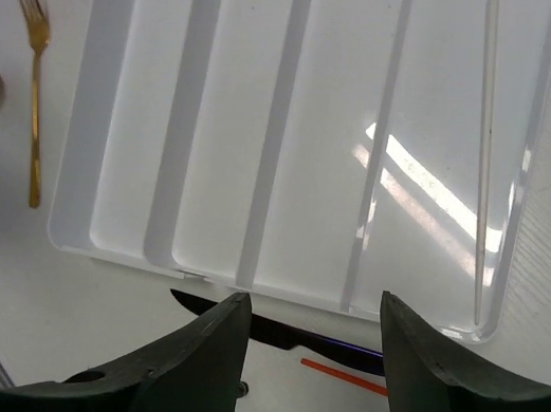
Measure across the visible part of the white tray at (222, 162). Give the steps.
True span ≈ 36.4 cm
Edges: (79, 83), (527, 172)
Apparent span = √((527 - 79)² + (172 - 83)²) = 457 px
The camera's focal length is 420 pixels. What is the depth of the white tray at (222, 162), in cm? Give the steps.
Distance from the camera = focal length × true span / apparent span = 420 × 36.4 / 457 = 33.5 cm
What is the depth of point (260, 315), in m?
0.333
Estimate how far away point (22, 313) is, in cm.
39.3
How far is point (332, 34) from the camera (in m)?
0.322
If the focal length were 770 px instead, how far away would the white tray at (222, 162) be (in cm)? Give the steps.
Distance from the camera = focal length × true span / apparent span = 770 × 36.4 / 457 = 61.3 cm
